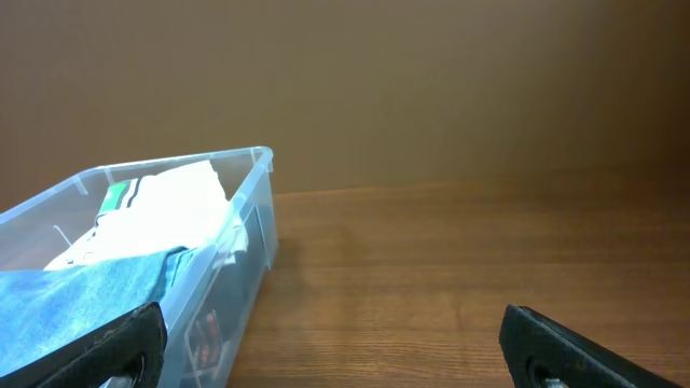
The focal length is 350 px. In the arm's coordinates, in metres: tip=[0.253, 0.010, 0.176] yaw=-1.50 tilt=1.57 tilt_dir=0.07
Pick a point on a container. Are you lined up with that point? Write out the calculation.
Container: pixel (207, 303)
Where the gripper would land if lowered vertically: below the picture
Gap right in the picture ≈ -0.115 m
Gap up in the picture ≈ 0.129 m
Picture right, in the arm's axes = (cos(yaw), sin(yaw)) = (cos(-1.50), sin(-1.50)) = (0.071, -0.997)
Picture up, in the arm's axes = (-sin(yaw), cos(yaw)) = (0.997, 0.071)
Move = gap right · picture right + gap up · picture up = -0.115 · (0.071, -0.997) + 0.129 · (0.997, 0.071) = (0.120, 0.124) m
Goal = tip + move = (0.253, 0.010) + (0.120, 0.124) = (0.373, 0.134) m
Distance to move = √(0.120² + 0.124²) = 0.173 m
Lined up (within 0.02 m)? 0.173 ≥ 0.02, so no
